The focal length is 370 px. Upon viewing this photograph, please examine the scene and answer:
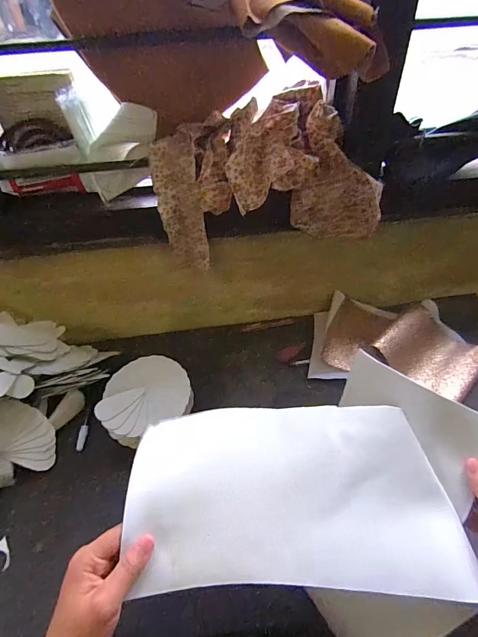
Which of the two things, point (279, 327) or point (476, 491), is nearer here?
point (476, 491)

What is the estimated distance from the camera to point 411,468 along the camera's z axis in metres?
0.35

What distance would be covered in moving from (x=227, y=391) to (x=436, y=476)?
1.016 ft

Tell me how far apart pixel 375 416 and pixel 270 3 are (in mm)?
444

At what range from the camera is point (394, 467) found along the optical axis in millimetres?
355

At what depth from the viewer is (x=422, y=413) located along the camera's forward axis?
0.37 metres

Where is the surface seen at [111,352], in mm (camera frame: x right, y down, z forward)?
(-211, 56, 611)

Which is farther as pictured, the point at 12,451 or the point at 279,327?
the point at 279,327

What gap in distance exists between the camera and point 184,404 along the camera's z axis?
522 millimetres

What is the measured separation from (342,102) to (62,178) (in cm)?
41.0

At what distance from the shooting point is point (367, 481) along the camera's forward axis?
35.3 centimetres

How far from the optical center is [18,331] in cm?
53.7

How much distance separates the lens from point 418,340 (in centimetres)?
60.3

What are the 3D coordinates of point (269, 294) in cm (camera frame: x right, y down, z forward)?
(5.6, -4.4, 67.8)

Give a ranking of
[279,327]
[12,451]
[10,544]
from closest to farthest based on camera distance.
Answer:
[10,544] < [12,451] < [279,327]

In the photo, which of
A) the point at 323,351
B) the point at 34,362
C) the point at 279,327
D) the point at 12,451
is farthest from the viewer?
the point at 279,327

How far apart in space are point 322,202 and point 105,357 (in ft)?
1.39

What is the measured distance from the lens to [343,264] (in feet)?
2.13

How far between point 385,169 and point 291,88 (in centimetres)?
18.3

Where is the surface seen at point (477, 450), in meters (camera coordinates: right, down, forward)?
(0.228, 0.126, 0.352)

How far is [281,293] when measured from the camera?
0.68 metres

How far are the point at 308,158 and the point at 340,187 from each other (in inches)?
4.00

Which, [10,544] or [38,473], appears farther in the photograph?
[38,473]
